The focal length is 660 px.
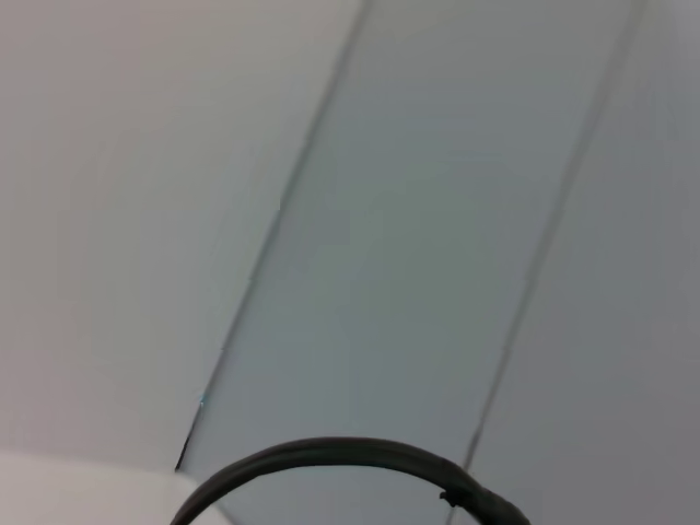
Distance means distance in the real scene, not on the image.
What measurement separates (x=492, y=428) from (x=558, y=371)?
0.237 feet

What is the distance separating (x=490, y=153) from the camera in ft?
2.002

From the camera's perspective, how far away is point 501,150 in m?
0.602

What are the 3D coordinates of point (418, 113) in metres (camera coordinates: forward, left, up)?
(0.692, -0.064, 0.157)

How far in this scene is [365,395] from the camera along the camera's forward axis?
0.637 meters

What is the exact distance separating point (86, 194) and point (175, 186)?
3.65 inches

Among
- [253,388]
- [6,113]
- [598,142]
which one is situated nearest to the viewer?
[598,142]

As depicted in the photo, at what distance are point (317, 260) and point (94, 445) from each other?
0.323 meters

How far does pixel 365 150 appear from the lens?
0.736 m

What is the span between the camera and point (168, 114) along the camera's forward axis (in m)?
0.713

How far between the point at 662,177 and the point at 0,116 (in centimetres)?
57.8

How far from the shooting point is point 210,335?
803 millimetres

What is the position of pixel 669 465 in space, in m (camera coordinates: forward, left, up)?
(0.427, -0.200, -0.129)

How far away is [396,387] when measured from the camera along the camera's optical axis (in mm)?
612

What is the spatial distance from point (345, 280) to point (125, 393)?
28.7 cm

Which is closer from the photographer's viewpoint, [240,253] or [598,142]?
[598,142]

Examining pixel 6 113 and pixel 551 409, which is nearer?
pixel 551 409

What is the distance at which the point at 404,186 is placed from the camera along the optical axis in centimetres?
67.6

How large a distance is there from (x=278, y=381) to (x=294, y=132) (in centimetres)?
29.7

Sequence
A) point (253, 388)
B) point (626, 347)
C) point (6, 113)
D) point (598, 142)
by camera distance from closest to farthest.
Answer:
1. point (626, 347)
2. point (598, 142)
3. point (6, 113)
4. point (253, 388)

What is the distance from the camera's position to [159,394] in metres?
0.781

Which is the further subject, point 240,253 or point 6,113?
point 240,253

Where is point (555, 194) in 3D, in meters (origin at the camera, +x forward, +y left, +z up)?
(0.551, -0.164, 0.058)
